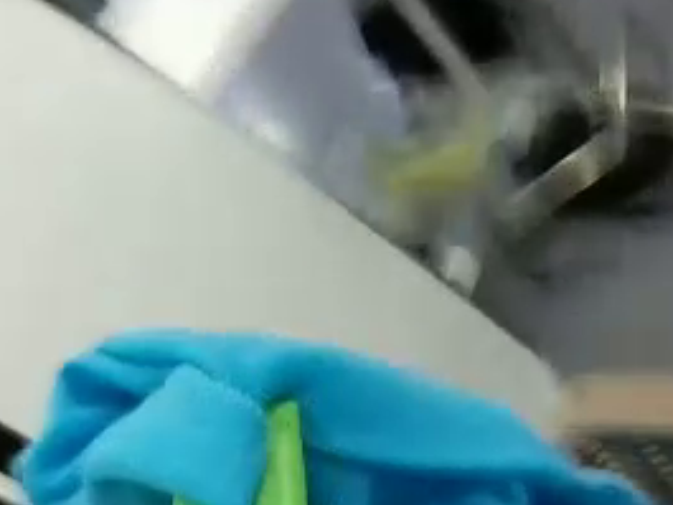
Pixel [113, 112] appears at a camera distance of 104 centimetres.
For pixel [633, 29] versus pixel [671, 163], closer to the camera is pixel [671, 163].
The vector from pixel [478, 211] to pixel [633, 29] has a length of 76 centimetres.
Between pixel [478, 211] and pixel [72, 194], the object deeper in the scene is pixel [478, 211].
